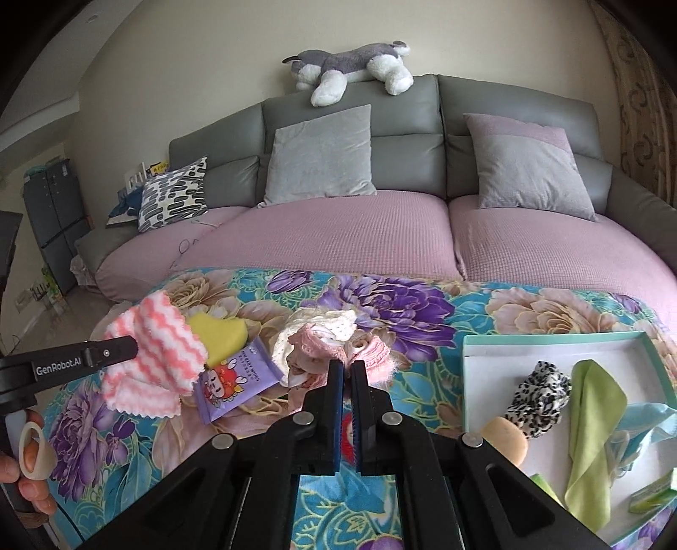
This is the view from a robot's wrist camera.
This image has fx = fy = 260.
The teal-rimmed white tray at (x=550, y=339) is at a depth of 20.9 cm.
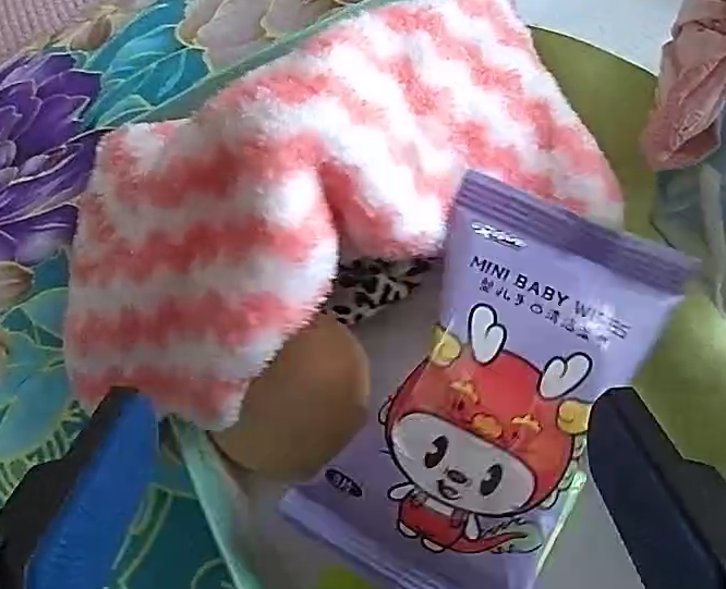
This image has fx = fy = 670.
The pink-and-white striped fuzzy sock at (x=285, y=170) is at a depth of 13.7 cm.
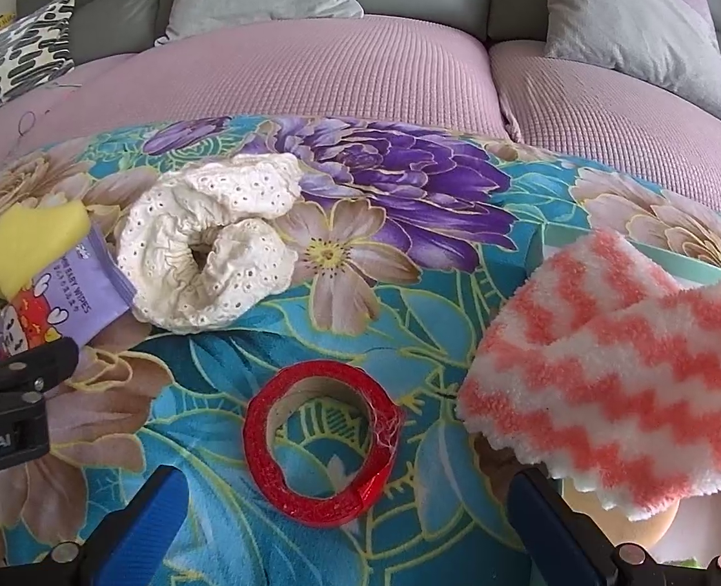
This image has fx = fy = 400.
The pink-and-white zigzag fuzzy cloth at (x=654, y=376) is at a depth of 8.2 cm.
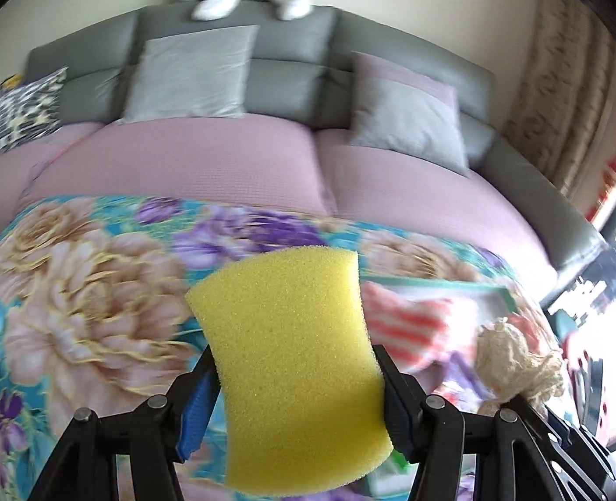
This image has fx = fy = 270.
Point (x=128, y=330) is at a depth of 21.6 cm.
